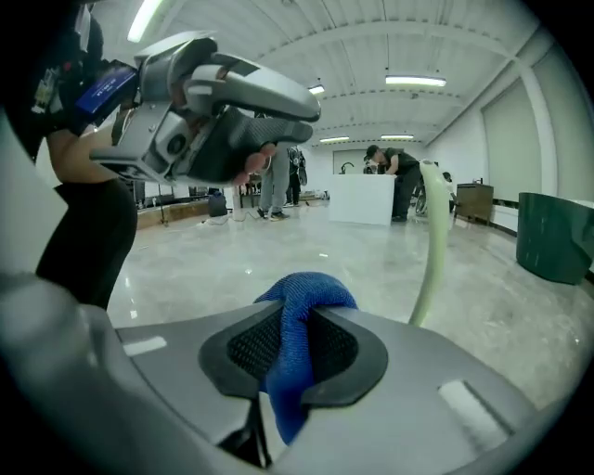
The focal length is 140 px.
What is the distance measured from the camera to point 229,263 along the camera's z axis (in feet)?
2.308

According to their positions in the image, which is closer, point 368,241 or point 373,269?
point 373,269

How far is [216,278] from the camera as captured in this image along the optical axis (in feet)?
1.831

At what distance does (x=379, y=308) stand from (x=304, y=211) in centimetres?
231.6

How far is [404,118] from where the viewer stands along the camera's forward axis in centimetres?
300.1

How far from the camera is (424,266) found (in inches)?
22.17

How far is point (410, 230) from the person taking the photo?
120.9cm

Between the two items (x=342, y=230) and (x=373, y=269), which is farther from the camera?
(x=342, y=230)

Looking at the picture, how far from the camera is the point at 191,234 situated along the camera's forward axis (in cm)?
125.2

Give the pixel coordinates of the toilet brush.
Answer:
[432,242]

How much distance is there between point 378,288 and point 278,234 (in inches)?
34.93

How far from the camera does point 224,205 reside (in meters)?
2.330

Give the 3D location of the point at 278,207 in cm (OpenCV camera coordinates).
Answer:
(-24.9, -34.0, 189.6)

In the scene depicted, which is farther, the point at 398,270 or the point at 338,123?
the point at 338,123

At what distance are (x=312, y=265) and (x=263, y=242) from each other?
1.565ft

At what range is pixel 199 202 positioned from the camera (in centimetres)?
246.9

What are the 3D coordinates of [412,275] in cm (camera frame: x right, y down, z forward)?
(52.4, 19.6, 51.8)

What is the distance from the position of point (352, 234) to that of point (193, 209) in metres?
2.829
